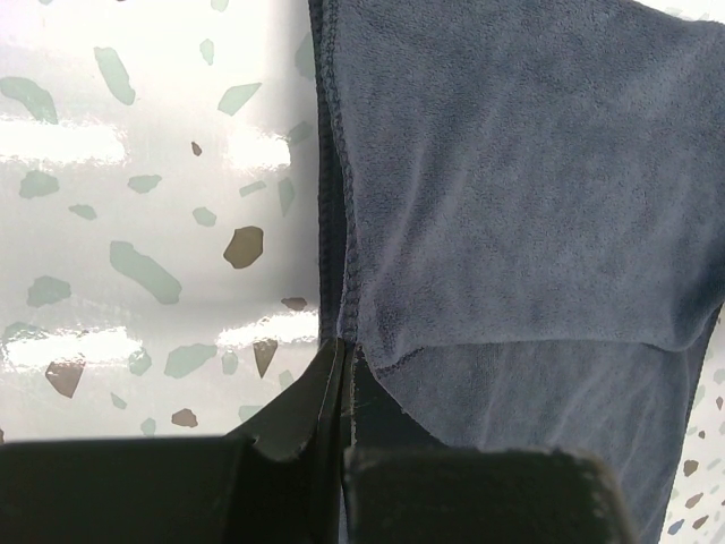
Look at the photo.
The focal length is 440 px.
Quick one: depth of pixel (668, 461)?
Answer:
32.9 cm
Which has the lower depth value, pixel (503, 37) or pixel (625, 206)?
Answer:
pixel (503, 37)
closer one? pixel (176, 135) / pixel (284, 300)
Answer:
pixel (176, 135)
